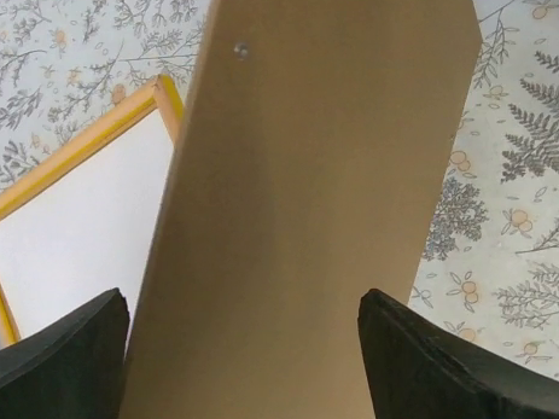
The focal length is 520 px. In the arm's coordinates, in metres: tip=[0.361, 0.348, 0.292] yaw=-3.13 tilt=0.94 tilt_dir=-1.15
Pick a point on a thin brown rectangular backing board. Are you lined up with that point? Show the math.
Thin brown rectangular backing board: pixel (309, 163)
Where the gripper would land if lowered straight down: (264, 296)
Offset right in the picture ~ 0.006 m
Offset up in the picture ~ 0.042 m
Picture right, in the arm's axes = (cos(yaw), sin(yaw)) = (cos(-3.13), sin(-3.13)) = (-1.000, -0.012)
Picture up, in the arm's axes = (-sin(yaw), cos(yaw)) = (0.012, -1.000)
Move = offset right * picture right + offset up * picture up = 0.006 * (-1.000, -0.012) + 0.042 * (0.012, -1.000) = (-0.005, -0.042) m
Goal = tip + move = (0.361, 0.348) + (-0.005, -0.042) = (0.356, 0.306) m
Length of the move = sqrt((-0.005)**2 + (-0.042)**2) = 0.042 m
Lined up (within 0.02 m)? 0.042 >= 0.02, so no
